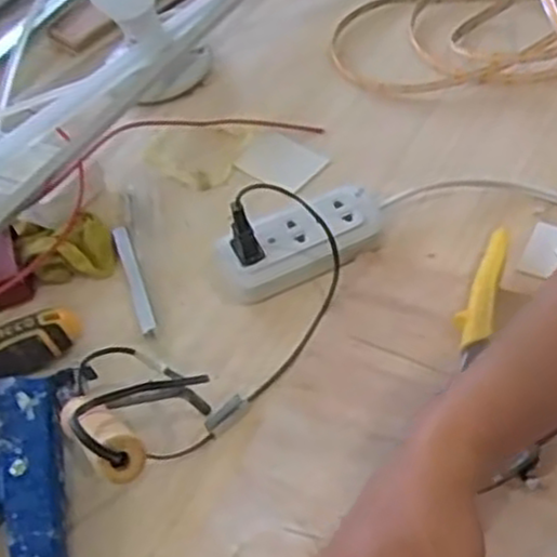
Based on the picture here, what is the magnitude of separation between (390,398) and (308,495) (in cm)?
7.9

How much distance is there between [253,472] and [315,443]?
0.040 metres

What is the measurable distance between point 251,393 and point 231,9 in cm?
38.8

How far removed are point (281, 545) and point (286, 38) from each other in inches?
18.62

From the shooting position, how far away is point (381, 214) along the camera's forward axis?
572 mm

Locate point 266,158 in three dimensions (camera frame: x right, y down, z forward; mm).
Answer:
(-9, -97, 648)

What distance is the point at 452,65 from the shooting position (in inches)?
27.16

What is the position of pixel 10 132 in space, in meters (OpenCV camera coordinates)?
(-0.210, -0.115, 0.650)

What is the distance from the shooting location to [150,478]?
476 millimetres

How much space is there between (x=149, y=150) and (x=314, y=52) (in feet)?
0.594

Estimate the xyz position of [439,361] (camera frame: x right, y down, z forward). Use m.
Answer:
(0.102, 0.053, 0.494)

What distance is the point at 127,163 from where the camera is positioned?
2.156 ft

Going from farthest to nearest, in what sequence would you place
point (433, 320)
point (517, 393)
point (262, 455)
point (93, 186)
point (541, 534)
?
point (93, 186), point (433, 320), point (262, 455), point (541, 534), point (517, 393)

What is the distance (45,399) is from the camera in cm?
47.9

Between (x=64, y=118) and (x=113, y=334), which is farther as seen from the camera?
(x=64, y=118)

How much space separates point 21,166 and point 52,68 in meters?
0.193

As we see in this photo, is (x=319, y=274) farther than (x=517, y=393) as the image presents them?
Yes

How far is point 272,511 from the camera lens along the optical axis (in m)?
0.445

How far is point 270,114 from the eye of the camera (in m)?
0.675

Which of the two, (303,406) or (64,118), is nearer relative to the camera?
(303,406)

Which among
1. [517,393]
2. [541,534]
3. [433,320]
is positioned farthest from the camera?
[433,320]

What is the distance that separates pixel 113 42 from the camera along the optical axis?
79.0cm

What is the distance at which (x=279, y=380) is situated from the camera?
0.511 meters
